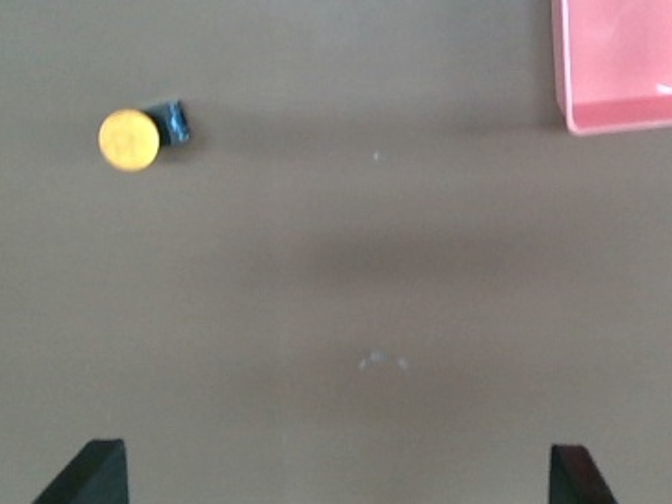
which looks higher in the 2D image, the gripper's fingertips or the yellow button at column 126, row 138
The yellow button at column 126, row 138.
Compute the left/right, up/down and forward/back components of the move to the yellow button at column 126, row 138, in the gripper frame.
Left by 0.161 metres, up by 0.065 metres and forward by 0.315 metres.
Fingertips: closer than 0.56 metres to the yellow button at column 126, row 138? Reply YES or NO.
YES.
